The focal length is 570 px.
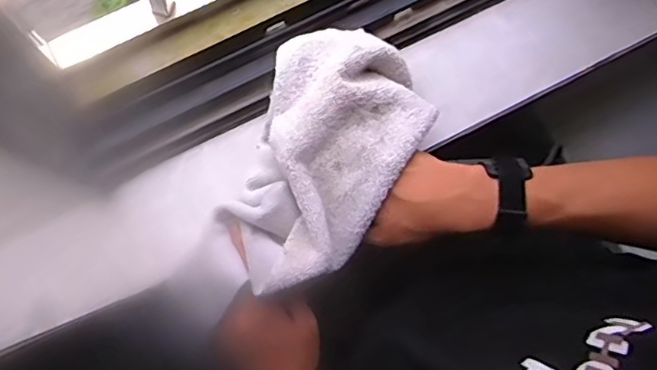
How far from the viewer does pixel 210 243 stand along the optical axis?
1.645ft

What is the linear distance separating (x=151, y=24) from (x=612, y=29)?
482 mm

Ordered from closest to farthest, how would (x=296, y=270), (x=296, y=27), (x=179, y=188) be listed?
(x=296, y=270)
(x=179, y=188)
(x=296, y=27)

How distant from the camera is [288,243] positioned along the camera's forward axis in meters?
0.486

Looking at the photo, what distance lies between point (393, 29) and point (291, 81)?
14.5 centimetres

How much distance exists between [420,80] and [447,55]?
0.046 meters

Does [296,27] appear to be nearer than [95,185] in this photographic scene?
No

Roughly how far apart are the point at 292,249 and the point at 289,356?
0.337ft

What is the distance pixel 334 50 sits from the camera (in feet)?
1.683

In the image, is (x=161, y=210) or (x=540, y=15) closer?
(x=161, y=210)

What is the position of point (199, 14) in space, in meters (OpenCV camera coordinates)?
(-0.140, -0.184, 0.592)

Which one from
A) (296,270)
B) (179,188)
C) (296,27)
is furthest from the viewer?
(296,27)

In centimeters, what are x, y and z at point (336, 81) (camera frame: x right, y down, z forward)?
(0.6, -8.8, 48.6)

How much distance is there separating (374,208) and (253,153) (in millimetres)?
130

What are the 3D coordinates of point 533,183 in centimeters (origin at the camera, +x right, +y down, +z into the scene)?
(15.7, -0.2, 47.2)

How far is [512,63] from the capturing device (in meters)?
0.613

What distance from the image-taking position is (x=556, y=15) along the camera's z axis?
2.048ft

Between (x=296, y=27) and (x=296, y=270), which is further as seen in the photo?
(x=296, y=27)

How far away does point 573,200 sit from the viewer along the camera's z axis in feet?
1.523

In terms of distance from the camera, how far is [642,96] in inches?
37.66

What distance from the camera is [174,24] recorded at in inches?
22.71

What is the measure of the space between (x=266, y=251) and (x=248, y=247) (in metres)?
0.017

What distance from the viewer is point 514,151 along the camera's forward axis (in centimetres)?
85.8
